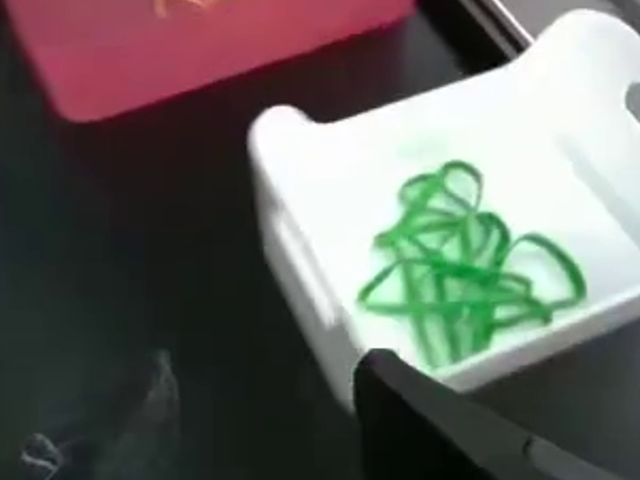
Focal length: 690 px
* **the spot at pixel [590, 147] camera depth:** 38.7 cm.
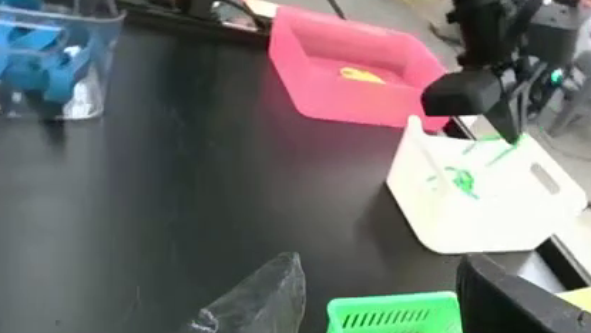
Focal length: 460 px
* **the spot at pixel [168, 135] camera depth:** 47.9 cm.
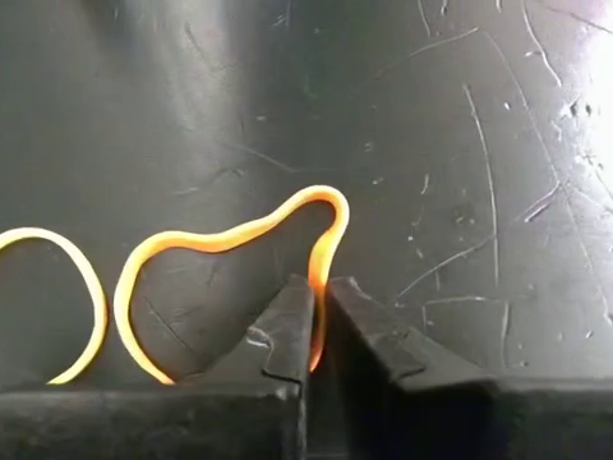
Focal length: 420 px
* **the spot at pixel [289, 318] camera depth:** 8.0 cm.
